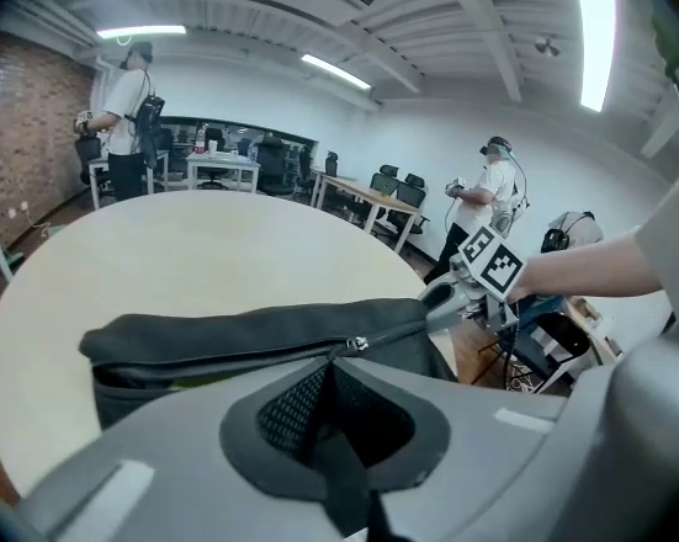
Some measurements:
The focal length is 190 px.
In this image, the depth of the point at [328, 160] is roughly 3.1 meters.
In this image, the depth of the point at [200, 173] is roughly 2.8 meters.
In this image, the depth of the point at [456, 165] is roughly 2.3 meters.
